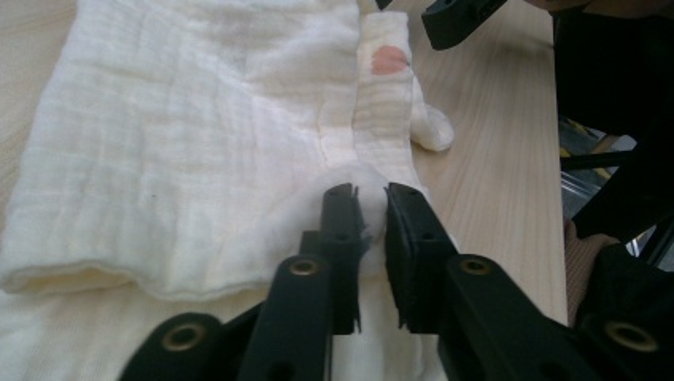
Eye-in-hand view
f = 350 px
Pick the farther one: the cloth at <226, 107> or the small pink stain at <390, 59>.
It's the small pink stain.
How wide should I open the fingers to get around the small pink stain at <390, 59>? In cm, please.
Best guess: 1.4 centimeters.
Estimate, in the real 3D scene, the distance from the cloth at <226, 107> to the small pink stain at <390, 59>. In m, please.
Straight line: 0.074 meters.
